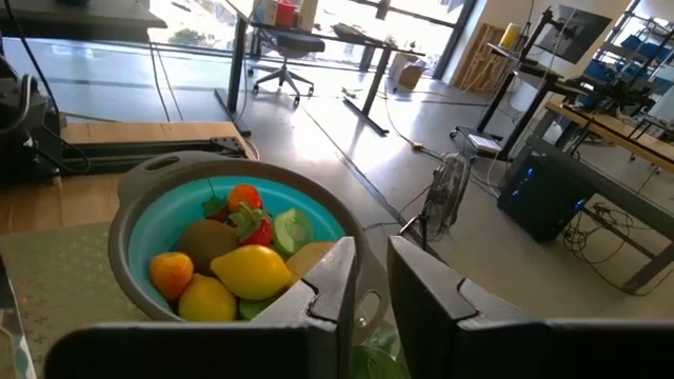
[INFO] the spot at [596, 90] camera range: 2872mm.
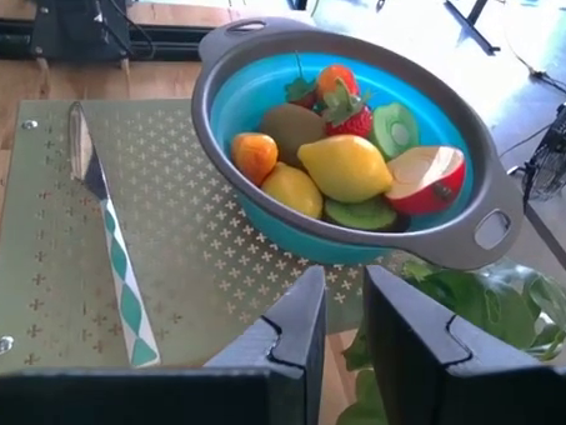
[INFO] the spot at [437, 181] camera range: 243mm.
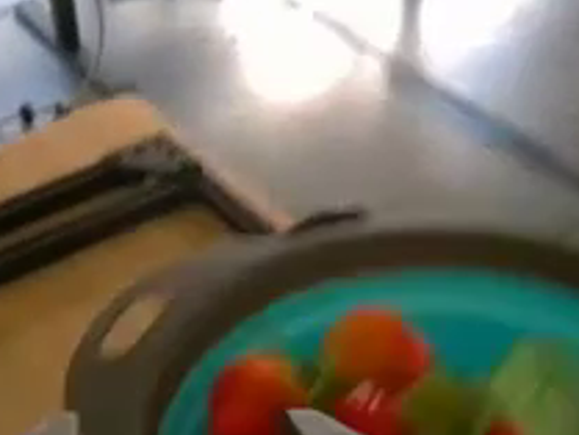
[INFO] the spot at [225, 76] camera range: 2680mm.
